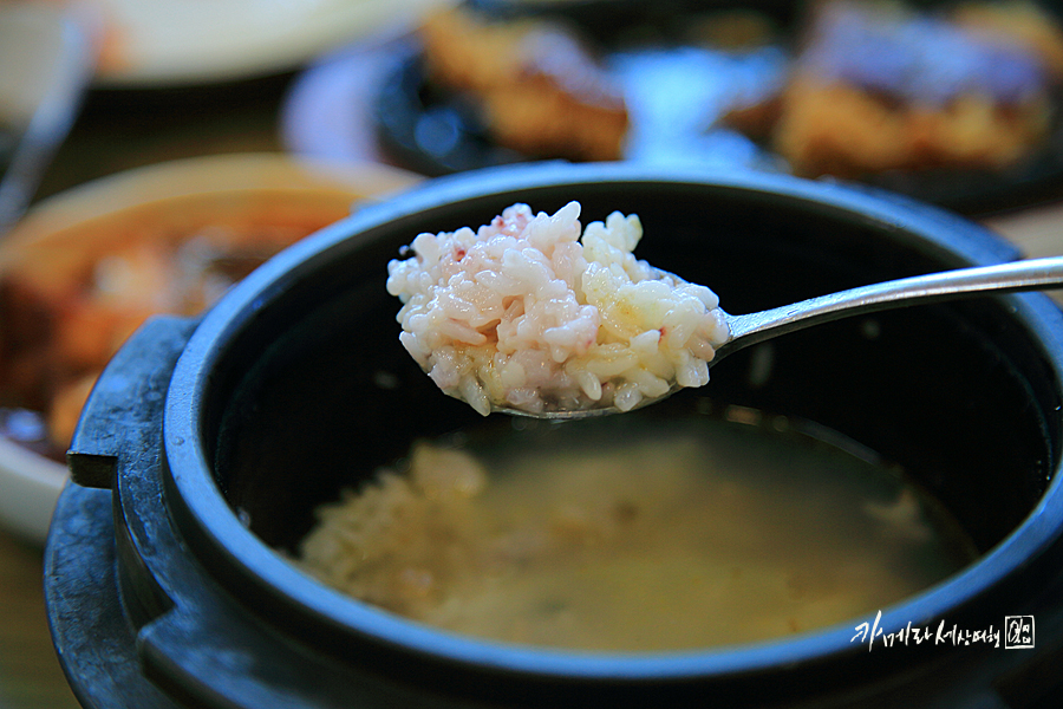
range to the stone pot interior - 28.1 cm
the fried food piece at (529, 84) distance to camera - 44.5 cm
depth of the scoop of rice - 24.2 cm
pixel (451, 25) depth - 48.7 cm
pixel (606, 447) depth value - 30.8 cm
pixel (540, 129) observed depth - 44.6 cm
